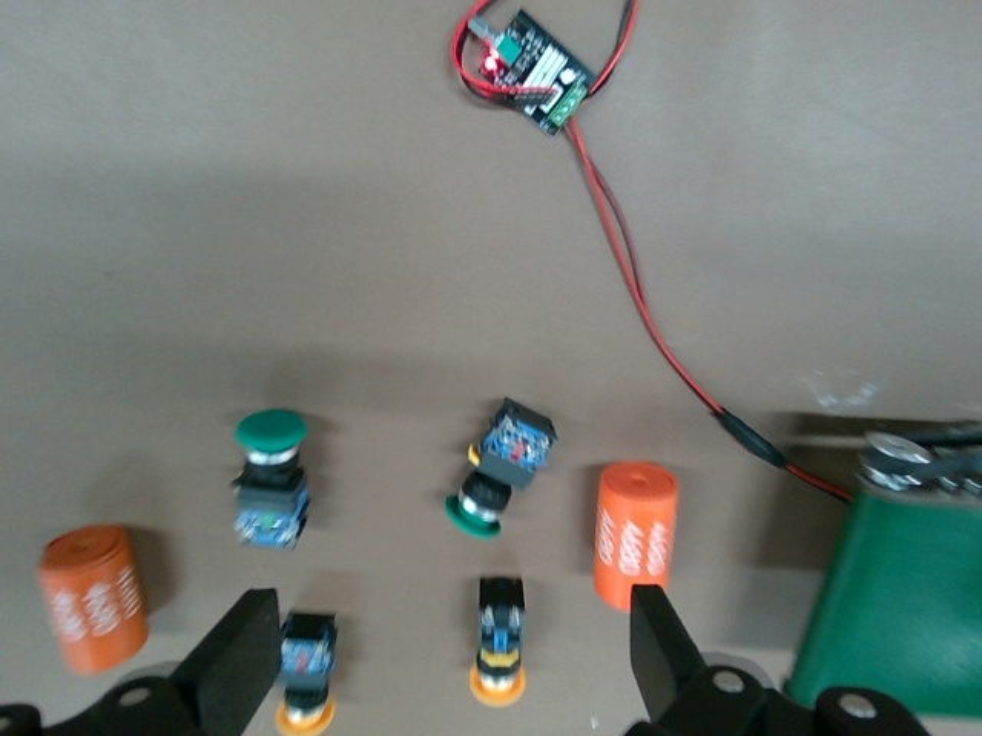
Q1. Ignoring left-right and up-down, how far ahead of the fingers along the tool axis is the orange can @ [86, 571] (metres)? No need to be exact. Tell me briefly.
A1. About 0.18 m, forward only.

Q2. How far must I translate sideways so my jaws align with the small circuit board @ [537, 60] (metres)? No need to be exact. Tell me briefly.
A2. For the small circuit board: 0.03 m to the right.

Q3. Tell me whether the orange can @ [86, 571] sits left of the fingers. Yes or no?
A3. Yes.

Q4. From the tips of the fingers, how far forward along the approach axis is the small circuit board (metres)? No need to be exact. Tell me briefly.
A4. 0.14 m from the fingertips.

